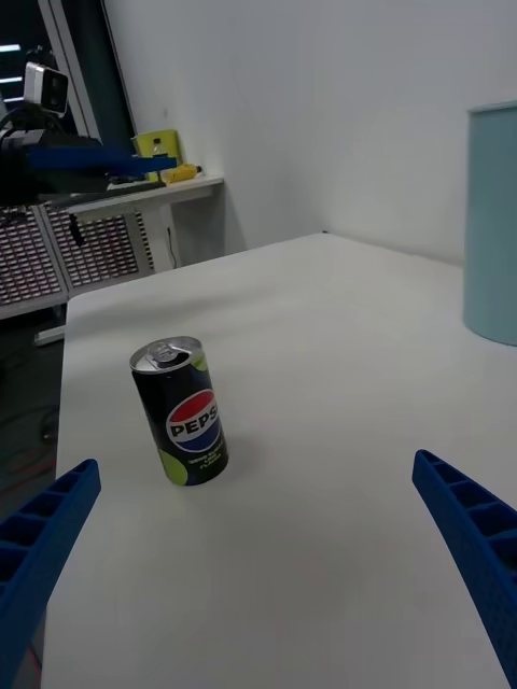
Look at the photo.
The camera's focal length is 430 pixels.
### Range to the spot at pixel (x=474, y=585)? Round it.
4 in

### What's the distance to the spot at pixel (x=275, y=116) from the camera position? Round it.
44 in

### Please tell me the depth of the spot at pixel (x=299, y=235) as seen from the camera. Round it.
47 in

